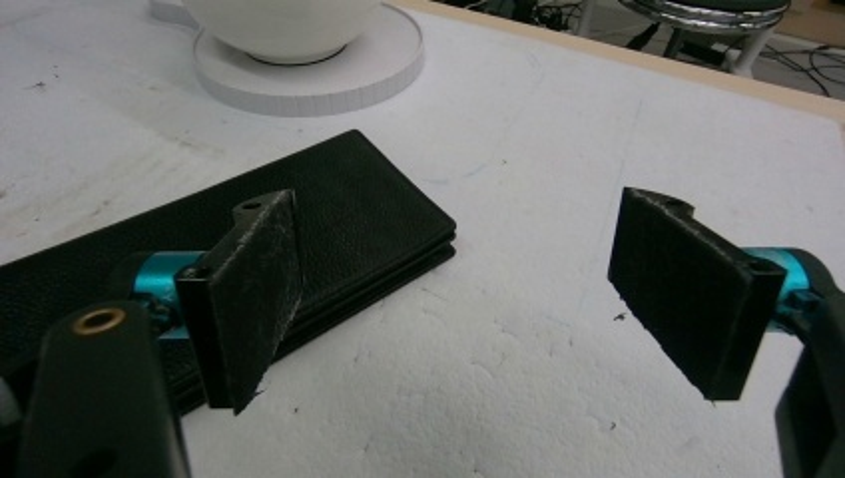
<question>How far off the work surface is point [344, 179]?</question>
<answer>1.8 centimeters</answer>
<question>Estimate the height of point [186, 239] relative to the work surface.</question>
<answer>1.8 centimeters</answer>
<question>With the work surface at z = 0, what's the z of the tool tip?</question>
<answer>7.0 centimeters</answer>
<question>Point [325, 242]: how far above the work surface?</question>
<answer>1.7 centimeters</answer>
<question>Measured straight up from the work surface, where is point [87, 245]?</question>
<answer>2.0 centimeters</answer>
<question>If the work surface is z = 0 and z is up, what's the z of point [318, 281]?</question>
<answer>1.7 centimeters</answer>
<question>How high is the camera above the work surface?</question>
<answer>15.9 centimeters</answer>
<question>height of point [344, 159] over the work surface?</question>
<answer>1.9 centimeters</answer>
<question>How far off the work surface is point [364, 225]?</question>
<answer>1.7 centimeters</answer>
